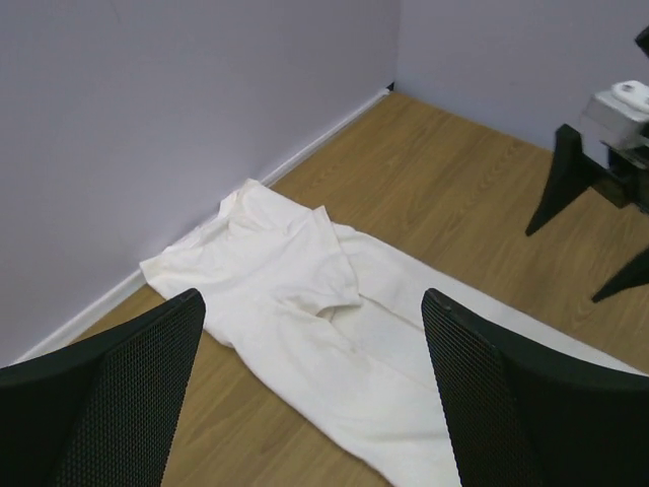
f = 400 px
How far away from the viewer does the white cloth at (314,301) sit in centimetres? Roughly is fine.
Approx. 54 cm.
